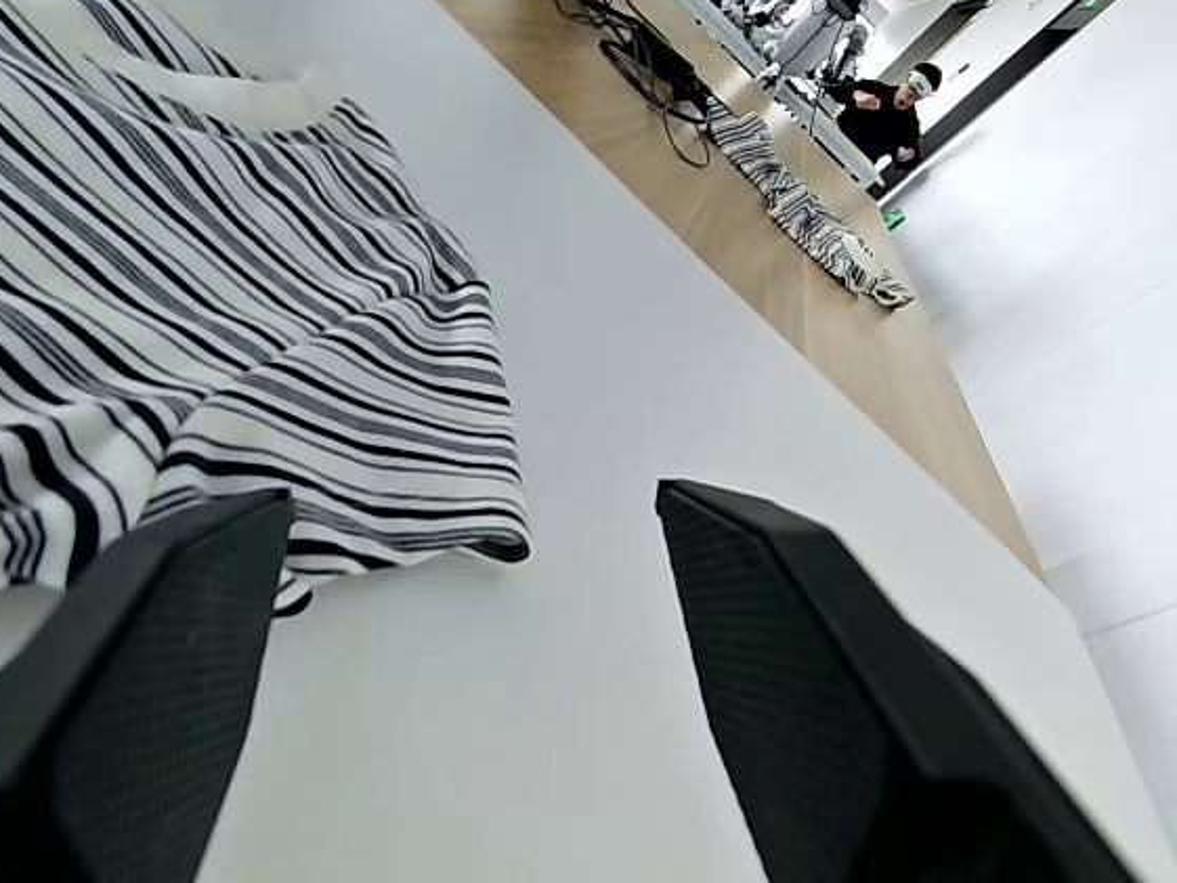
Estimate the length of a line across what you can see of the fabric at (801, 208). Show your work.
Physical size ≈ 32.3 cm
Edge pixels: (711, 104), (887, 307)
Apparent size = sqrt((887 - 711)^2 + (307 - 104)^2) = 269 px
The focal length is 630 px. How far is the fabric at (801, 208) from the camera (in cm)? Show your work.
Distance from the camera = focal length * physical size / apparent size = 630 * 32.3 / 269 = 75.6 cm
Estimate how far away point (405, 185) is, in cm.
24.4
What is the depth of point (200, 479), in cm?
12.5
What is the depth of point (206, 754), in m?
0.074
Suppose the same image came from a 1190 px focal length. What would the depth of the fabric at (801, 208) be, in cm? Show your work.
Distance from the camera = focal length * physical size / apparent size = 1190 * 32.3 / 269 = 142.9 cm
